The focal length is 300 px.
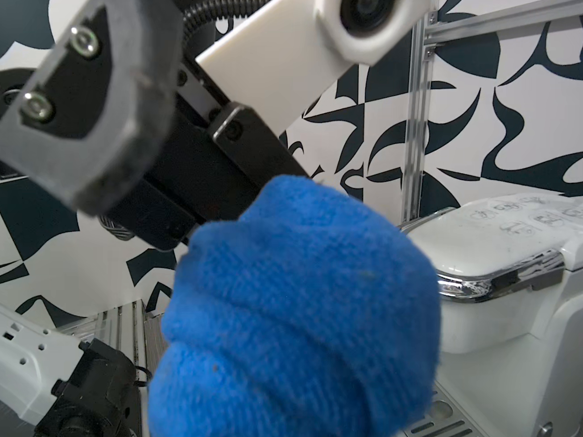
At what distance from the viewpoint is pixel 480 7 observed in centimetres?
61.7

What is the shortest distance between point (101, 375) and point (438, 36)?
2.662 feet

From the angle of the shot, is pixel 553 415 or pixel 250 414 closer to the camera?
pixel 250 414

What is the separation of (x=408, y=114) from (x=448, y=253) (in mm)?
601

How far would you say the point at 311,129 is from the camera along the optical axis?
0.687 metres

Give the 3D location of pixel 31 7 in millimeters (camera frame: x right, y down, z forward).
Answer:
(-377, -286, 384)

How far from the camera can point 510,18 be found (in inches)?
22.49

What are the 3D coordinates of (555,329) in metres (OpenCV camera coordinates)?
(0.212, 0.085, 0.280)

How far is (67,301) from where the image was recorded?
54.8cm

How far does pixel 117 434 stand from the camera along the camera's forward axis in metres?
0.306

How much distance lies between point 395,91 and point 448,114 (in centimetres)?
12.4

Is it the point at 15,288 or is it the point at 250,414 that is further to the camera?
the point at 15,288

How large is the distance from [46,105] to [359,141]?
734 millimetres

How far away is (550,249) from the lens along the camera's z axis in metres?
0.263

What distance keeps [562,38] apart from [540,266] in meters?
0.474

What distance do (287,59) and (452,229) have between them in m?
0.229

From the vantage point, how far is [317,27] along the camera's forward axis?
122 mm

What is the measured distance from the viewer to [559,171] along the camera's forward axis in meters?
0.592

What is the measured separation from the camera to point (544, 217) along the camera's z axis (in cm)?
29.8

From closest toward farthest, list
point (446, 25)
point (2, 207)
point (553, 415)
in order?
point (553, 415) → point (2, 207) → point (446, 25)

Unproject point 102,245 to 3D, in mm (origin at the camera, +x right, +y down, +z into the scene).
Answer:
(-375, 49, 547)

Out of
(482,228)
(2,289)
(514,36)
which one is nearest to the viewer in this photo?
(482,228)

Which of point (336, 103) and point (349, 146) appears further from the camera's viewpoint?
point (349, 146)
